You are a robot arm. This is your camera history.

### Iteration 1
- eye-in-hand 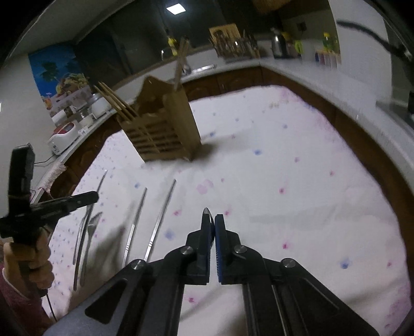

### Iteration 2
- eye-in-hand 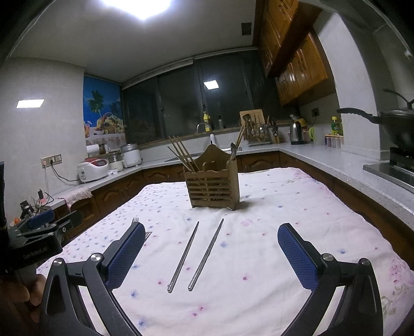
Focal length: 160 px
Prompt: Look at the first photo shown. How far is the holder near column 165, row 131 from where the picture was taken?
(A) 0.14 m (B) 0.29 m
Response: (B) 0.29 m

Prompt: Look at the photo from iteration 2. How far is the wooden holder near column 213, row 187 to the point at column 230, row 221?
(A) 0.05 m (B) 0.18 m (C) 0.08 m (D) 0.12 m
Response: (D) 0.12 m

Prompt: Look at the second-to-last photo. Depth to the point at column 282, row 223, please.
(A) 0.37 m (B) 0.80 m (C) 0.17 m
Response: (C) 0.17 m

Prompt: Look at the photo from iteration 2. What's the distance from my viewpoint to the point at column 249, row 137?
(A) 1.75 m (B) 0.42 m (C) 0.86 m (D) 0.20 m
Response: (A) 1.75 m

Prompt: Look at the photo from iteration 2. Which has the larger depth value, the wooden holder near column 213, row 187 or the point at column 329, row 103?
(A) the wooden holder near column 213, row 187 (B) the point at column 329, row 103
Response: (B) the point at column 329, row 103

